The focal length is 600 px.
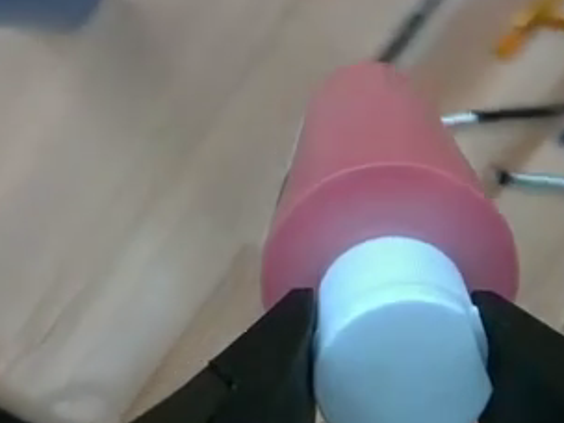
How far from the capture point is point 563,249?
13.50 inches

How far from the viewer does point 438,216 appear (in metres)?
0.103

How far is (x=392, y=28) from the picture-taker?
12.29 inches

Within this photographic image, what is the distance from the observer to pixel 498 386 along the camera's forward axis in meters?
0.086

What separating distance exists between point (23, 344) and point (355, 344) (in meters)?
0.328

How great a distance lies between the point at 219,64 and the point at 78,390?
21.2 centimetres

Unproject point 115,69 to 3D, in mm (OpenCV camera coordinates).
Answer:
(-85, -73, 321)

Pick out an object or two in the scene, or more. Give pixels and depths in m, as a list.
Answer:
- pink plastic paint bottle (383,221): 0.104 m

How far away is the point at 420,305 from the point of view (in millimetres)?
83

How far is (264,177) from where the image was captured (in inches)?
13.17

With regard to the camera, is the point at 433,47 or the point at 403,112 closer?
the point at 403,112

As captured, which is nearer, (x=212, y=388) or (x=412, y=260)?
(x=212, y=388)

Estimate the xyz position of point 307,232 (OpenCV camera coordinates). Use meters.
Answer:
(0.005, 0.004, 0.106)

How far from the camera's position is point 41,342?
363 millimetres

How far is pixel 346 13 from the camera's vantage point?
311mm

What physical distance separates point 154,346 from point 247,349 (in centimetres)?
29.6

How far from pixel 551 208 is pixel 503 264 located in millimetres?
258

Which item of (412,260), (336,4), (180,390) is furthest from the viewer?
(336,4)
